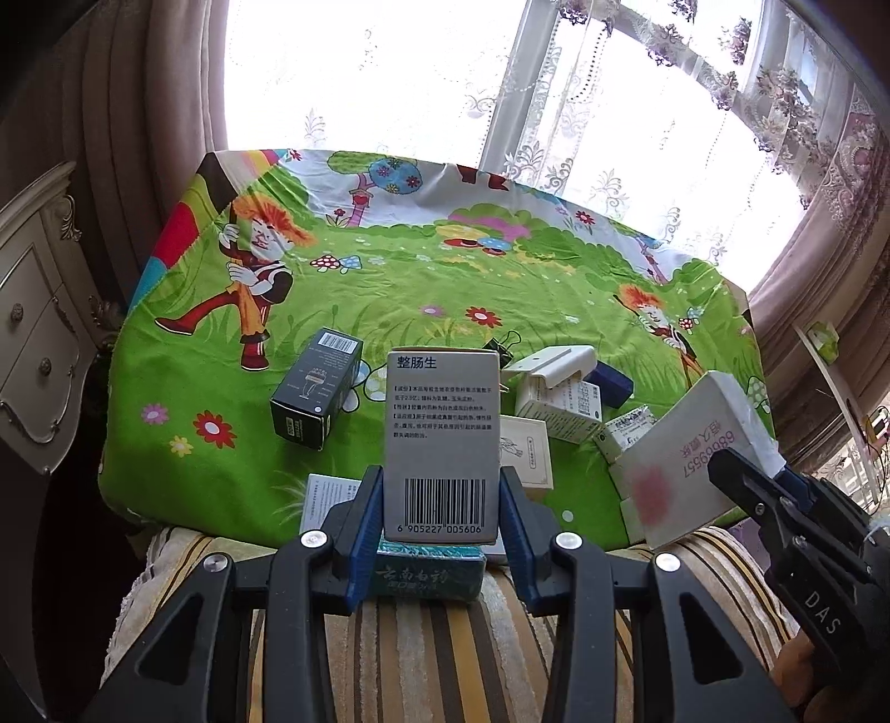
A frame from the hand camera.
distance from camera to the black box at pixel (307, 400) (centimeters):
21.0
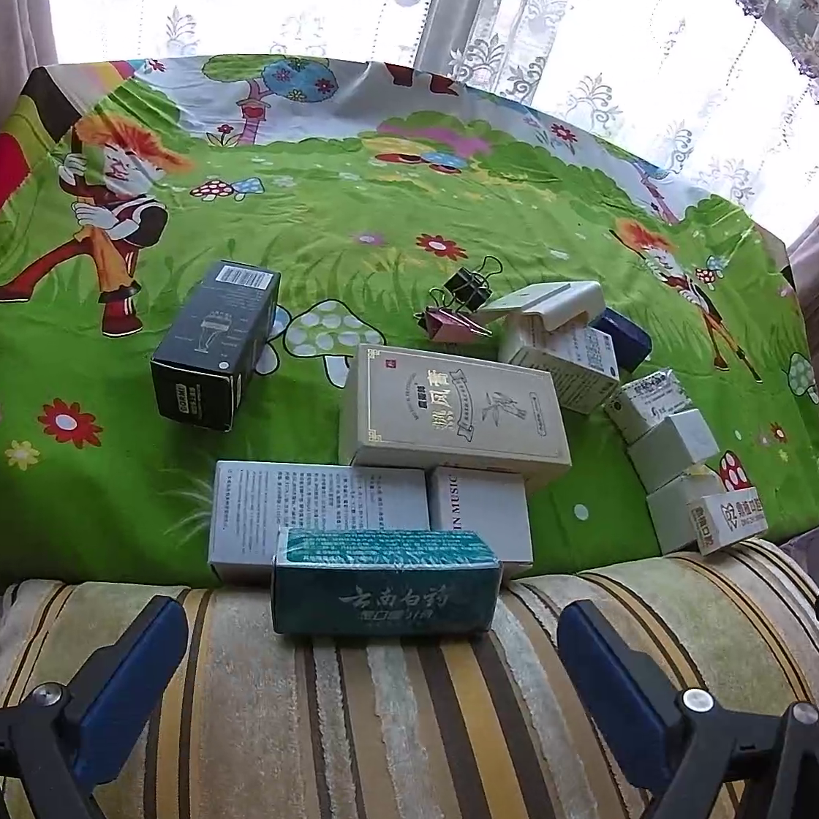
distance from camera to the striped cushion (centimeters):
10.4
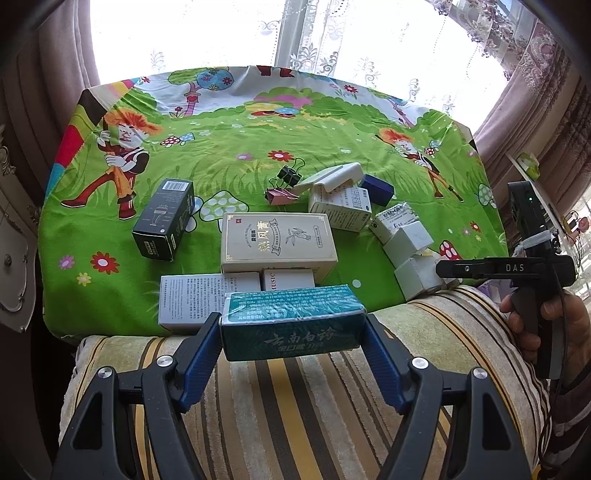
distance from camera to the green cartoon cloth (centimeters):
36.5
